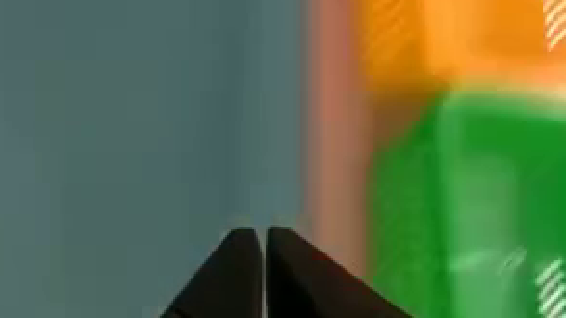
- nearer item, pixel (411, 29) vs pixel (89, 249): pixel (411, 29)
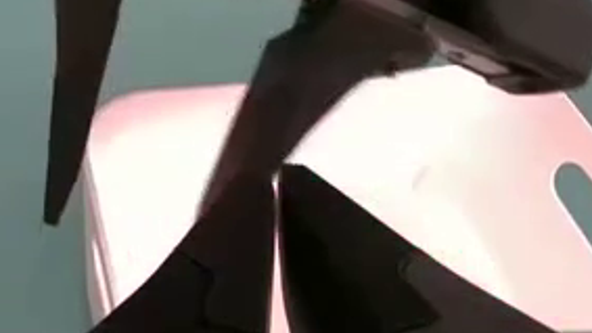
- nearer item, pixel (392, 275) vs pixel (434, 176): pixel (392, 275)
